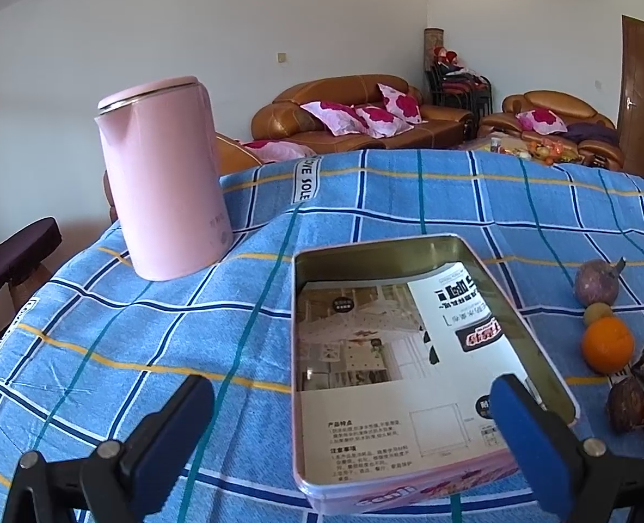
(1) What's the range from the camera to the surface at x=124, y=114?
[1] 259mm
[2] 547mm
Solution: 1
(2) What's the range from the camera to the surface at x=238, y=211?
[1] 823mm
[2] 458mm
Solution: 2
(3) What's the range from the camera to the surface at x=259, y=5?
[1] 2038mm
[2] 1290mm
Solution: 1
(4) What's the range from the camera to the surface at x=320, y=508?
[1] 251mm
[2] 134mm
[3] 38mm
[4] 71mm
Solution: 2
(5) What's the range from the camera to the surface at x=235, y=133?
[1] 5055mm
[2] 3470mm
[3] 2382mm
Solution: 3
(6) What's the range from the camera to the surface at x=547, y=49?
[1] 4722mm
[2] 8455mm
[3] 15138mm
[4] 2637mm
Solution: 4
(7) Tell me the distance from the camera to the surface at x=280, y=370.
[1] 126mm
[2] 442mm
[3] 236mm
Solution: 3
